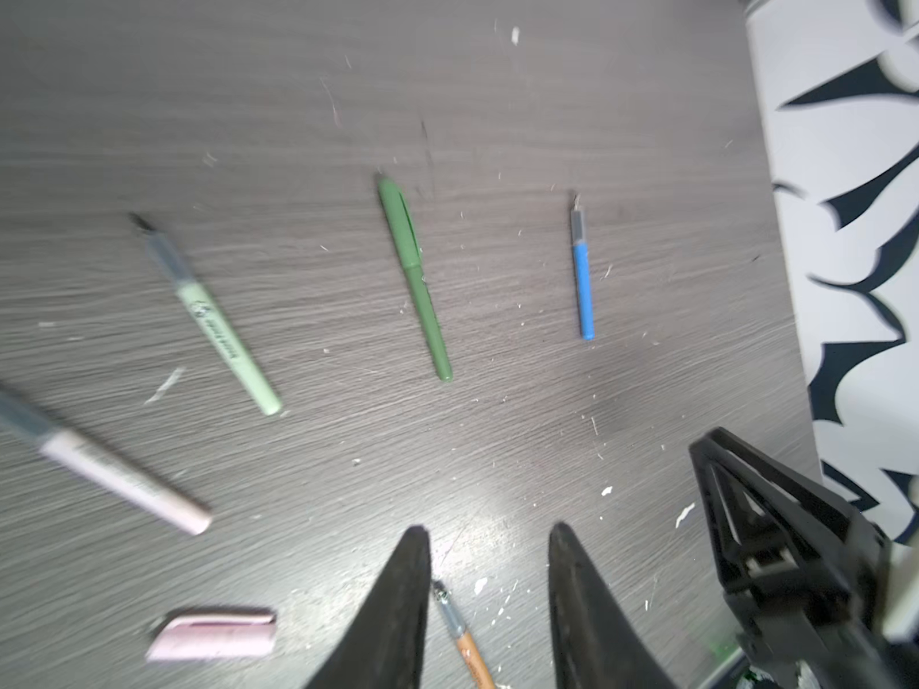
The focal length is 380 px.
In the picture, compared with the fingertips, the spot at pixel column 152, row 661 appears lower.
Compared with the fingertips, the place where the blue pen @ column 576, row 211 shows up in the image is higher.
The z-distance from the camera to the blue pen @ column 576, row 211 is 35 cm.
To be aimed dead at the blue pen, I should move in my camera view up.
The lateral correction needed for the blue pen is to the right.
